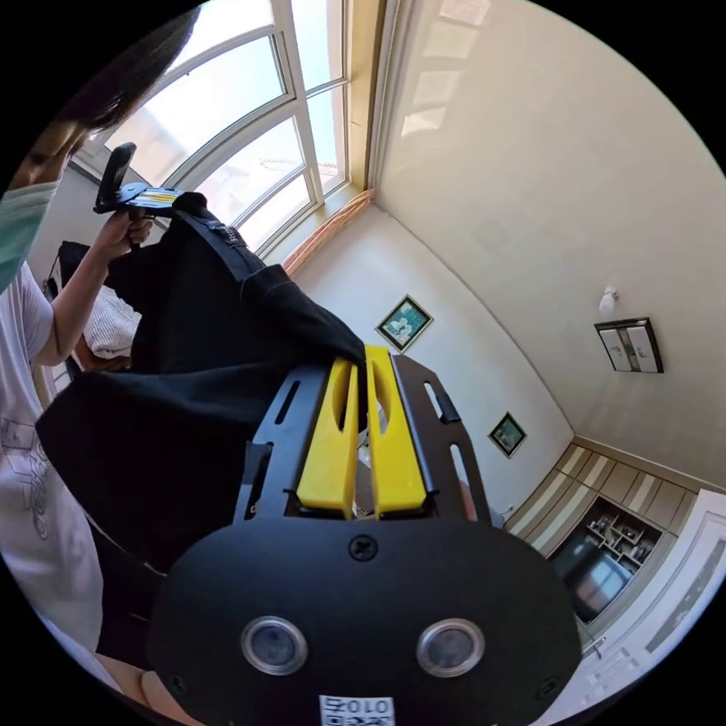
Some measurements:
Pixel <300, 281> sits 9.0 ft from the camera.
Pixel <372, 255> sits 9.4 ft from the camera.
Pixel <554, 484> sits 9.3 ft from the camera.
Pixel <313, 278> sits 9.3 ft from the camera.
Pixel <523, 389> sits 9.8 ft from the camera.
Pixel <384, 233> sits 9.4 ft from the camera.
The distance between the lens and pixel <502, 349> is 9.8 ft.
